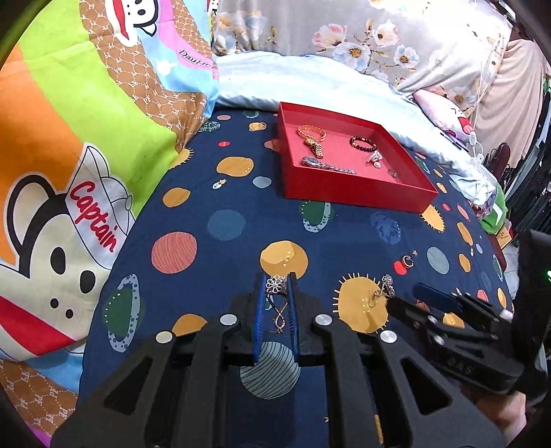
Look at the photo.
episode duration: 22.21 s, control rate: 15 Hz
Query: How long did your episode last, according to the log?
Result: The episode lasted 22.21 seconds.
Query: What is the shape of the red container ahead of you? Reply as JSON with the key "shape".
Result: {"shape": "rectangular"}
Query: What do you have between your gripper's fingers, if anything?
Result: There is a piece of silvery jewellery with a thin chain at the tips of my gripper.
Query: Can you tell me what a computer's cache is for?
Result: A cache keeps frequently used data close at hand so that it can be fetched faster.
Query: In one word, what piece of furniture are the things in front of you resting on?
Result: Bed
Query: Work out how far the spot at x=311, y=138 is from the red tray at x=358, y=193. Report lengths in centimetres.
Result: The distance is about 17.2 cm.
